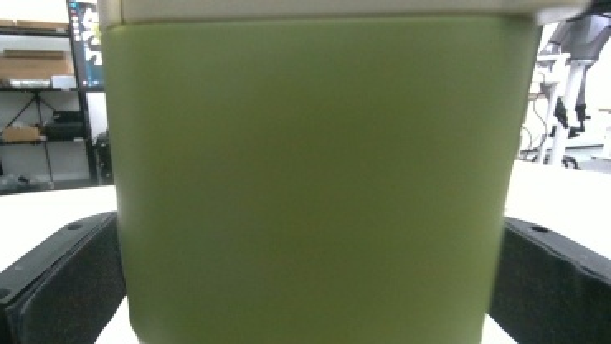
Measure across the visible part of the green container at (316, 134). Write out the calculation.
Real size ≈ 5.1 cm
Edge pixels: (118, 198), (505, 192)
Apparent size = √((505 - 118)² + (198 - 192)²) = 387 px
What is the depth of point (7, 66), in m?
2.49
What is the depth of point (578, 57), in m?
2.38
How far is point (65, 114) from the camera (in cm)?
264.6
